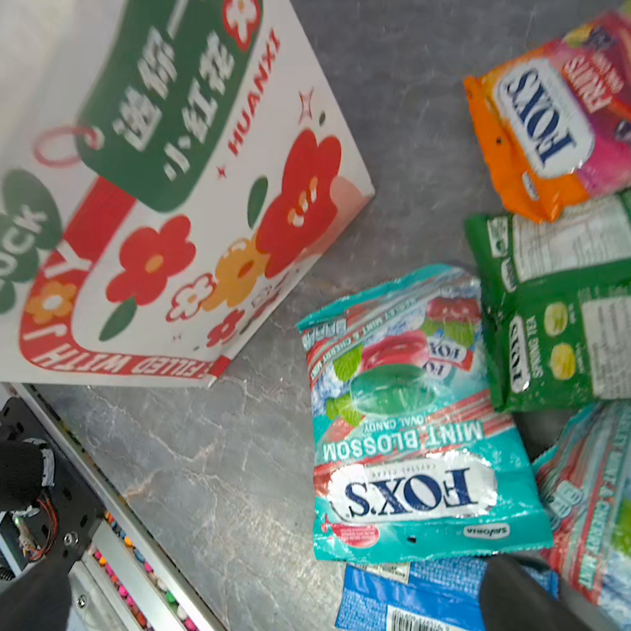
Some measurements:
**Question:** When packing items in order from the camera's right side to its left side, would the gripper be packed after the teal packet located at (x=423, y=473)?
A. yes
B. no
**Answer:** A

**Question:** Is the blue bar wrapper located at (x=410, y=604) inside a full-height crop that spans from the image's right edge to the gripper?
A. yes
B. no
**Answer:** A

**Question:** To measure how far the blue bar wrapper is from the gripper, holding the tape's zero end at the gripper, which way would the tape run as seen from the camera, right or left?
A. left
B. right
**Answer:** B

